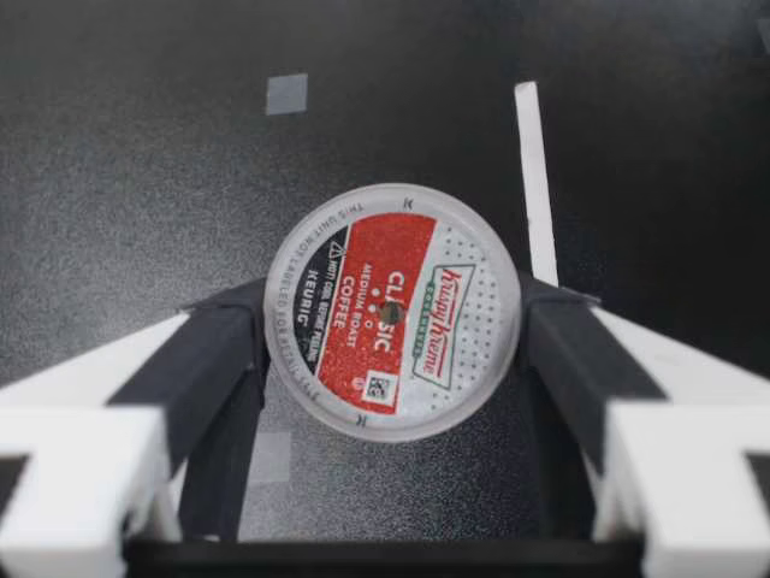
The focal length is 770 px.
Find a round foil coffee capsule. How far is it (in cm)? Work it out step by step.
Pixel: (394, 292)
Endpoints: (392, 184), (392, 441)
Size in the image = 441 - 184 = 257 px
Physical size ≈ 3.7 cm
Distance = focal length · physical size / size in the image = 770 · 3.7 / 257 = 11.1 cm
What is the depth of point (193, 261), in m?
0.314
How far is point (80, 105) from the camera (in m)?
0.360
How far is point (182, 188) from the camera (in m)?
0.329
